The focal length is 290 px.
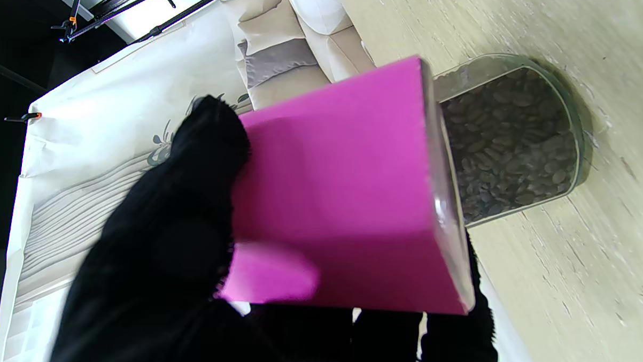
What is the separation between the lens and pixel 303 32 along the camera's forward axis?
2.725 ft

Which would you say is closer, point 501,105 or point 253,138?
point 253,138

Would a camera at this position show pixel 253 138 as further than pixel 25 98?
No

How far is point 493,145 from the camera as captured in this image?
17.8 cm

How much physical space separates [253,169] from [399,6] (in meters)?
0.412

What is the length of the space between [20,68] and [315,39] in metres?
2.730

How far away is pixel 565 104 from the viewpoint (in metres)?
0.174

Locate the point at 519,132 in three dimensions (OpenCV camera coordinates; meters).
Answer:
(0.116, -0.028, 0.176)

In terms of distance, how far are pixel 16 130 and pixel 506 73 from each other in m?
2.868

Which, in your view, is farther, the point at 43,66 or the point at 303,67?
the point at 43,66

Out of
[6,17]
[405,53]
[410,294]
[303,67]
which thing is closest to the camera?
[410,294]

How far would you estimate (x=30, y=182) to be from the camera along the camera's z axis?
88.8cm

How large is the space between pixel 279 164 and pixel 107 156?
37.52 inches

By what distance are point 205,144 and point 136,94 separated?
3.407 ft

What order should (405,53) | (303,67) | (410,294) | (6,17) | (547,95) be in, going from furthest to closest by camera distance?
(6,17), (303,67), (405,53), (547,95), (410,294)

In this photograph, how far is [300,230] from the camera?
8.0cm

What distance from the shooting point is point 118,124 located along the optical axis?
2.851 ft

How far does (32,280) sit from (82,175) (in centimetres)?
29.7

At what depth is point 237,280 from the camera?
9.8 cm

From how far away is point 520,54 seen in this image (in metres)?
0.210

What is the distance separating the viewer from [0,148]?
1.788m

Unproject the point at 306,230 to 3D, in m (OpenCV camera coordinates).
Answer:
(-0.004, 0.013, 0.079)

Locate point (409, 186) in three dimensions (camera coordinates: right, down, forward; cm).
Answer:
(2.1, 0.1, 7.2)
